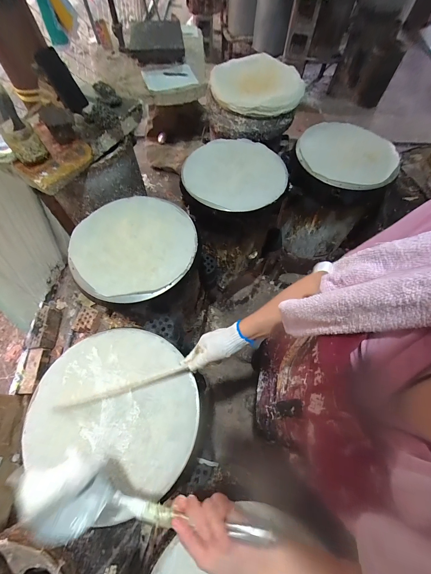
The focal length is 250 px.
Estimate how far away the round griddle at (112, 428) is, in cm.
56.4
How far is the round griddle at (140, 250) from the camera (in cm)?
76.2
